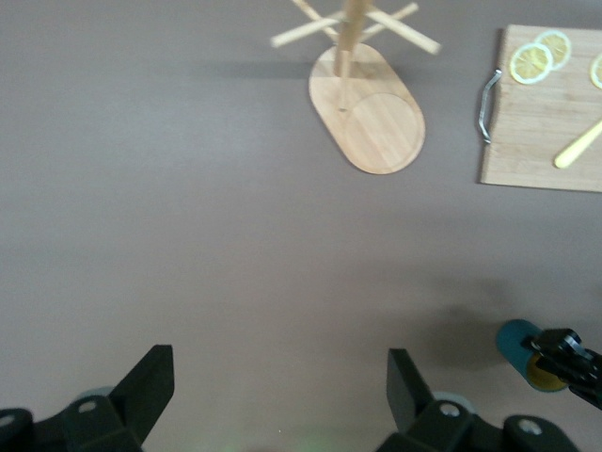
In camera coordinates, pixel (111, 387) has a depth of 0.680 meters.
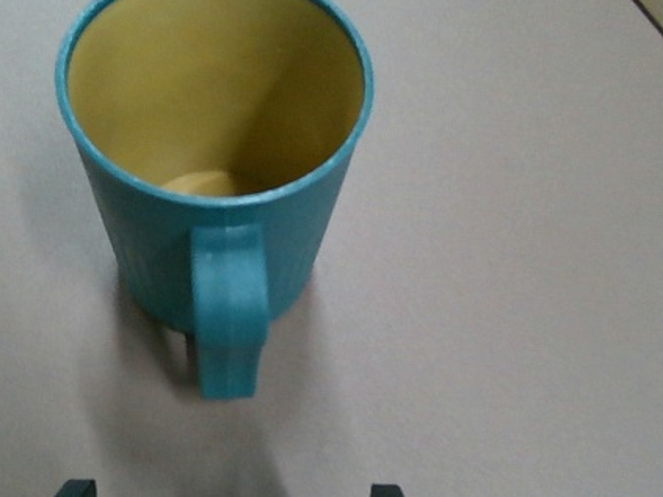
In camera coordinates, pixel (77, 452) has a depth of 0.192 meters.
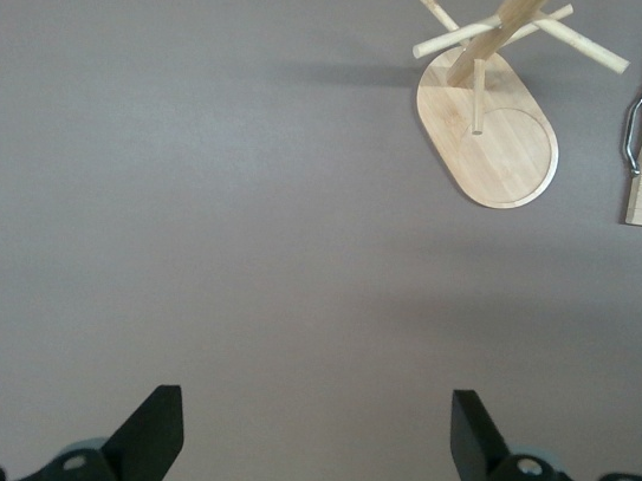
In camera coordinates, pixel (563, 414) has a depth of 0.616 meters.
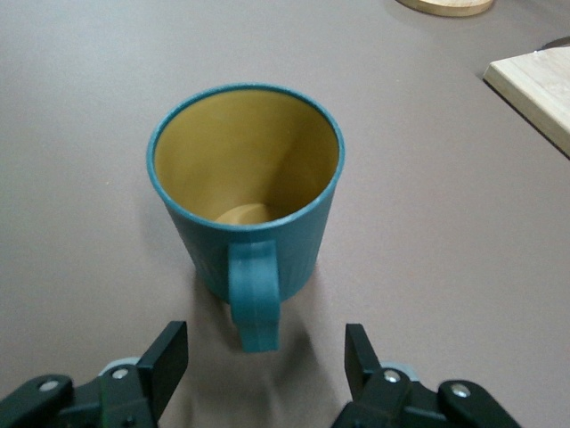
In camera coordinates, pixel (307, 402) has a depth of 0.175 meters.
